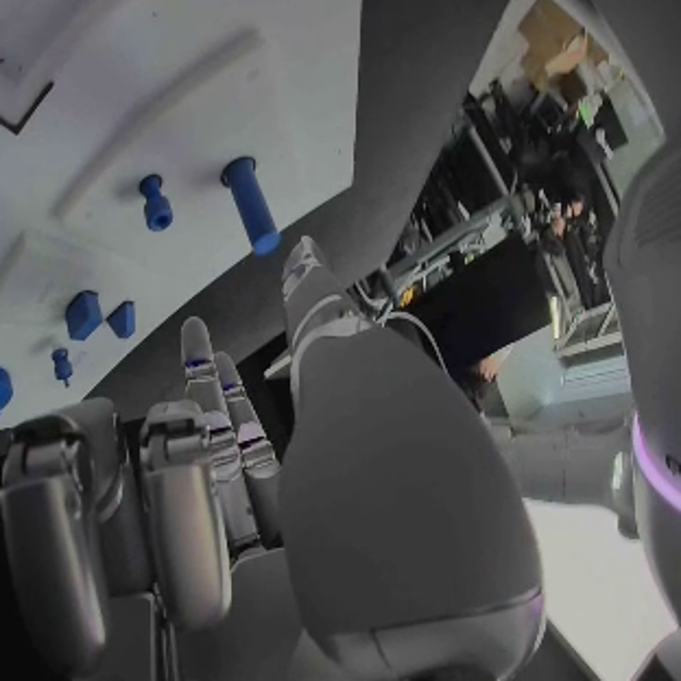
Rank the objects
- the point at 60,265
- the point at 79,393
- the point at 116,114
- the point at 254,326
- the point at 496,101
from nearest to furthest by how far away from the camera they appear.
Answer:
the point at 116,114 → the point at 60,265 → the point at 79,393 → the point at 254,326 → the point at 496,101

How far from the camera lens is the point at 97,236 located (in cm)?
11.7

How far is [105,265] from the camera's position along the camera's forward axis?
0.137m

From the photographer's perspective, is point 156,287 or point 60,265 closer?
point 60,265

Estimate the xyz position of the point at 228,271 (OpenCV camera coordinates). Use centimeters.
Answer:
(-10.7, -5.5, 26.7)

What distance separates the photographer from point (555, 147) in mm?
2000

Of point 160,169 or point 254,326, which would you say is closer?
point 160,169

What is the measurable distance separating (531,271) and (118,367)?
137.3 centimetres

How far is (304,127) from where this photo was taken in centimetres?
16.1

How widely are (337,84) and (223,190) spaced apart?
3.27 inches

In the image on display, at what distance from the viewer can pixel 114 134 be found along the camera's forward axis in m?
0.086

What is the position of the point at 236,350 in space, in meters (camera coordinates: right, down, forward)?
(-0.201, 0.013, 0.547)

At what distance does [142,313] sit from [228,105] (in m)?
0.163

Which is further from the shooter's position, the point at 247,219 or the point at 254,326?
the point at 254,326

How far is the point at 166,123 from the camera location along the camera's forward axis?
3.92 inches

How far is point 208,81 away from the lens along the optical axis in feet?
0.322

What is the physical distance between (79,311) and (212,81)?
0.130 m

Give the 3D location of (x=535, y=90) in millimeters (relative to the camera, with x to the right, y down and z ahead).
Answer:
(1791, -1842, 2017)

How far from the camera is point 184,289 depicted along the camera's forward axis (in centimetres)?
23.1

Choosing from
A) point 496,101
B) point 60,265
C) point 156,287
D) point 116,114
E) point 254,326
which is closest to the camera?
point 116,114

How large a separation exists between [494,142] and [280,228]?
50.39 inches

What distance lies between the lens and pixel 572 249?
2.250 metres

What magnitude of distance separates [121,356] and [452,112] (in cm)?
38.1
